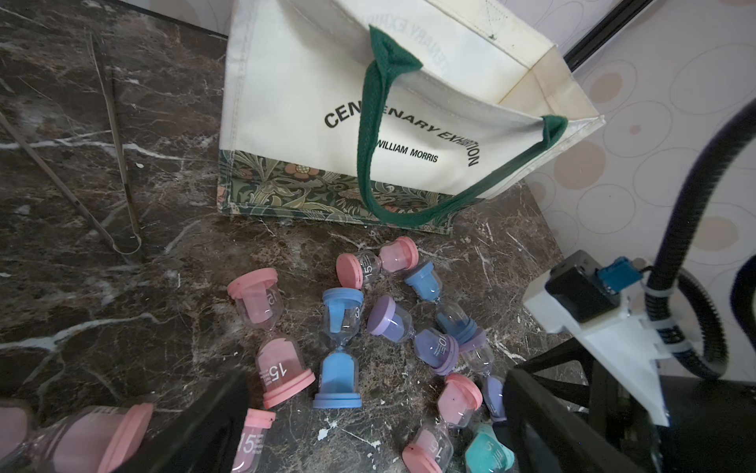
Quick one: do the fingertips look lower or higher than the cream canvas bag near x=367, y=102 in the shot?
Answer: lower
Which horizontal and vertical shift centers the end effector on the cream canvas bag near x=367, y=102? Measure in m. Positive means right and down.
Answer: [+0.00, -0.08]
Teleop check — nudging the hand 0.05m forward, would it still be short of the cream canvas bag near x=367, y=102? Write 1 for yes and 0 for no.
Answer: 1
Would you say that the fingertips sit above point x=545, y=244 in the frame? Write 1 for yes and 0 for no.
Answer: 0
